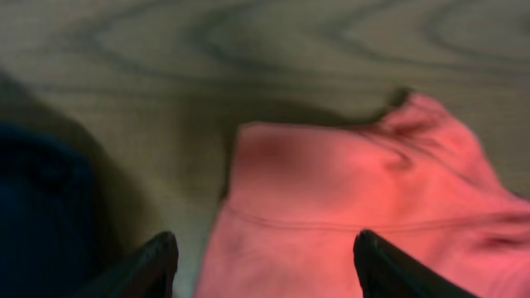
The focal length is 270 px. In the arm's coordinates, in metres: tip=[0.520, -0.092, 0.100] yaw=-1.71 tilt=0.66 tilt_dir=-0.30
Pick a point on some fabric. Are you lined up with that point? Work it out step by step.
Fabric: pixel (394, 177)
Where the gripper would land if lowered straight down: (247, 222)
Offset right in the picture ≈ 0.113 m
Offset up in the picture ≈ 0.034 m
Picture right, in the arm's axes = (cos(yaw), sin(yaw)) = (cos(-1.71), sin(-1.71)) = (-0.139, -0.990)
Picture up, in the arm's axes = (-sin(yaw), cos(yaw)) = (0.990, -0.139)
Move = offset right × picture right + offset up × picture up = 0.113 × (-0.139, -0.990) + 0.034 × (0.990, -0.139) = (0.018, -0.117) m
Goal = tip + move = (0.520, -0.092) + (0.018, -0.117) = (0.538, -0.209) m
Distance to move = √(0.018² + (-0.117)²) = 0.118 m
Lined up (within 0.02 m)? 0.118 ≥ 0.02, so no
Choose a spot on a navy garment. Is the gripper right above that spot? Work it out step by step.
Navy garment: pixel (48, 244)
Where the gripper would land if lowered straight down: (247, 222)
Offset right in the picture ≈ -0.100 m
Offset up in the picture ≈ -0.007 m
Picture right, in the arm's axes = (cos(yaw), sin(yaw)) = (cos(-1.71), sin(-1.71)) = (-0.139, -0.990)
Picture up, in the arm's axes = (-sin(yaw), cos(yaw)) = (0.990, -0.139)
Move = offset right × picture right + offset up × picture up = -0.100 × (-0.139, -0.990) + (-0.007) × (0.990, -0.139) = (0.007, 0.100) m
Goal = tip + move = (0.520, -0.092) + (0.007, 0.100) = (0.527, 0.008) m
Distance to move = √(0.007² + 0.100²) = 0.100 m
Lined up (within 0.02 m)? 0.100 ≥ 0.02, so no
